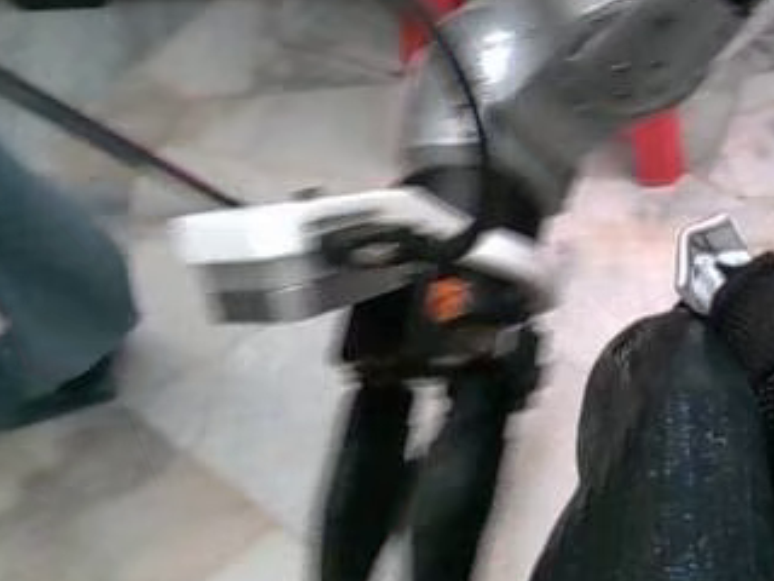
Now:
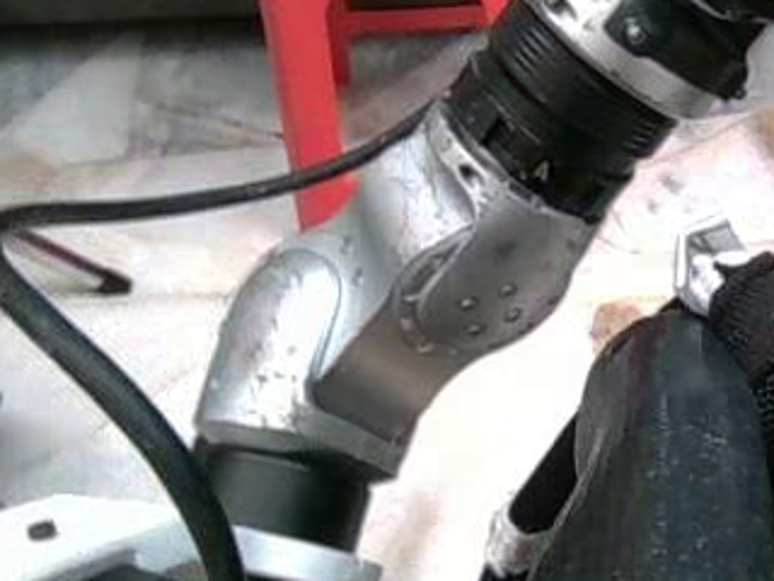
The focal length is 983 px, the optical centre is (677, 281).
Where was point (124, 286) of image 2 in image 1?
hidden
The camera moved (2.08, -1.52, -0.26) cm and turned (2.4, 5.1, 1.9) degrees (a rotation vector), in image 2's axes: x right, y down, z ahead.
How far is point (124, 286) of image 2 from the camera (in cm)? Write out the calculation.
In image 1: hidden, so can't triangulate
Depth by eye ≈ 101.4 cm
